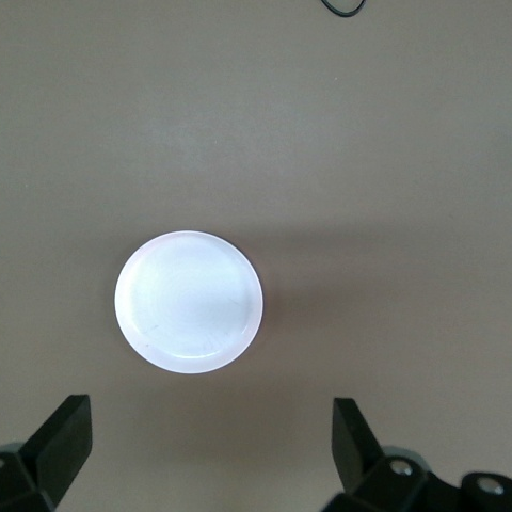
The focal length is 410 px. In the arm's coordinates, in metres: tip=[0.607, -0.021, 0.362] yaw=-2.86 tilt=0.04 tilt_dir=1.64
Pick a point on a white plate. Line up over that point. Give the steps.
White plate: at (189, 301)
Where the gripper would land: (233, 262)
Offset right in the image: about -0.057 m
Offset up in the image: about -0.051 m
Image right, in the arm's axes = (cos(yaw), sin(yaw)) = (cos(-2.86), sin(-2.86)) = (-0.961, -0.278)
Image up, in the arm's axes = (-sin(yaw), cos(yaw)) = (0.278, -0.961)
Move = offset right * image right + offset up * image up = -0.057 * (-0.961, -0.278) + (-0.051) * (0.278, -0.961) = (0.041, 0.065) m
Target = tip + move = (0.607, -0.021) + (0.041, 0.065) = (0.648, 0.044) m
Length of the move = sqrt(0.041^2 + 0.065^2) = 0.077 m
Lined up before the move (within 0.02 m)? 0.077 >= 0.02, so no
